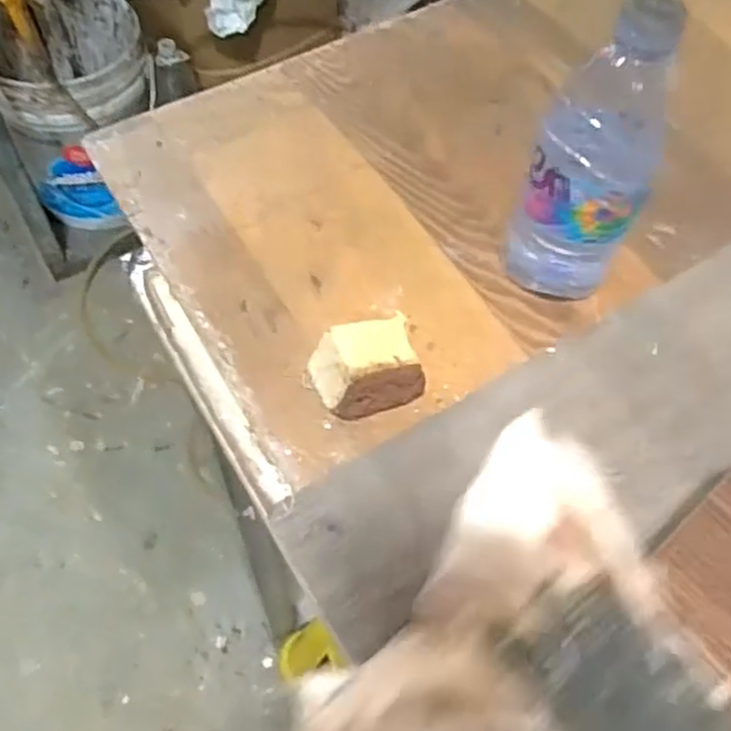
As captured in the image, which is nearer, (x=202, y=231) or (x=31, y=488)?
(x=202, y=231)

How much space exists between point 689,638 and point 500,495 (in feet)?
0.346

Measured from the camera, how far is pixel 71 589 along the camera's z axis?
1.206m

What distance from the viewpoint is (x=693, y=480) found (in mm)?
437

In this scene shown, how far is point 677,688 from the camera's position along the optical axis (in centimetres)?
30.5

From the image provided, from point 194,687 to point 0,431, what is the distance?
1.831 ft

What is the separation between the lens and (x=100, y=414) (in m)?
1.354

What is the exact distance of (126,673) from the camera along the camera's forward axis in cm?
115.3

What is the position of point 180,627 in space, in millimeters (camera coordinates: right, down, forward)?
(-289, 410, 1194)

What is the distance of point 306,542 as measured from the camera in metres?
0.412

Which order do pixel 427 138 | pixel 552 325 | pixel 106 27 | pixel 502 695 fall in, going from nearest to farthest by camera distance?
pixel 502 695, pixel 552 325, pixel 427 138, pixel 106 27

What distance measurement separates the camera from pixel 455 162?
1.847 ft

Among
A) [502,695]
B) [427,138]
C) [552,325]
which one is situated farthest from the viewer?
[427,138]

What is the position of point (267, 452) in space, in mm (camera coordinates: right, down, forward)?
(-56, 50, 439)

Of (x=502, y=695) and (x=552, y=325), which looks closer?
(x=502, y=695)

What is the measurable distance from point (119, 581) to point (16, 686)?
20.2cm

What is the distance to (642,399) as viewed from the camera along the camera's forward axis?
46.4cm

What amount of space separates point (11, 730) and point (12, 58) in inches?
44.33

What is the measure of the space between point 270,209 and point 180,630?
867 millimetres

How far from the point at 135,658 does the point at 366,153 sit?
92.0cm

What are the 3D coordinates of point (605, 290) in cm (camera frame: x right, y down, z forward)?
(16.0, -5.0, 50.9)

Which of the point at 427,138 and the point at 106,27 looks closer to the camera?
the point at 427,138

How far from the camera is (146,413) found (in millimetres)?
1362
